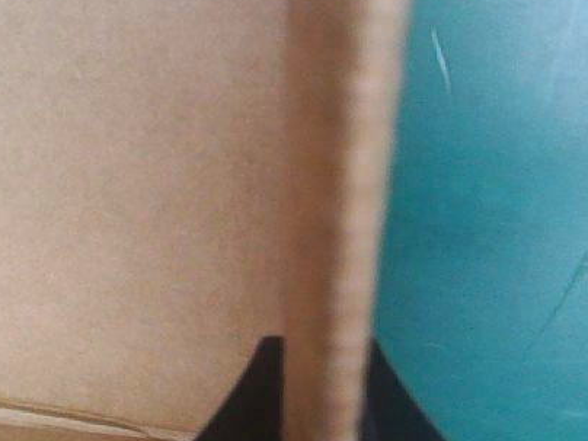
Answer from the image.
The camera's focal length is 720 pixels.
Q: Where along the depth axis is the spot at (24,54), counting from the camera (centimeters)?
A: Approximately 16 centimeters.
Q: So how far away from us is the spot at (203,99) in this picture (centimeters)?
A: Approximately 15 centimeters.
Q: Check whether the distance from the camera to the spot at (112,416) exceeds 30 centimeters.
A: No.
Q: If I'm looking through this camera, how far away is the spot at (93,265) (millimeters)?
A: Approximately 170 millimeters.
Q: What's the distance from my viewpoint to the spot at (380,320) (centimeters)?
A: Approximately 16 centimeters.
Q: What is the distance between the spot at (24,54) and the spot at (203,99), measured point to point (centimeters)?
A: Approximately 4 centimeters.
